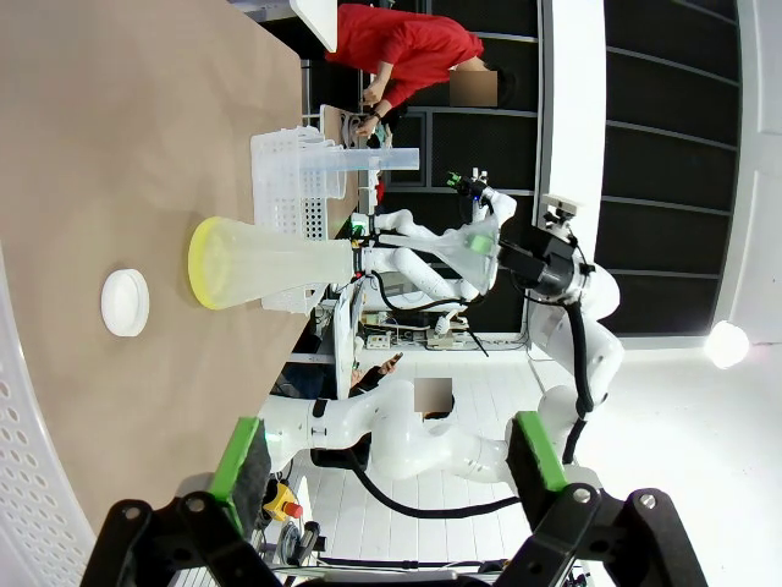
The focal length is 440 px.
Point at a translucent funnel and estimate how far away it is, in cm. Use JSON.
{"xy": [240, 263], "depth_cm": 42.9}
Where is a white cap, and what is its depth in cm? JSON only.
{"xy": [126, 294], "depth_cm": 30.7}
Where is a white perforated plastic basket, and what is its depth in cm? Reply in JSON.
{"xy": [44, 525], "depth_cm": 15.5}
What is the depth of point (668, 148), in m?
3.99
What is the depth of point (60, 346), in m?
0.23
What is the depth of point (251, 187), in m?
0.61
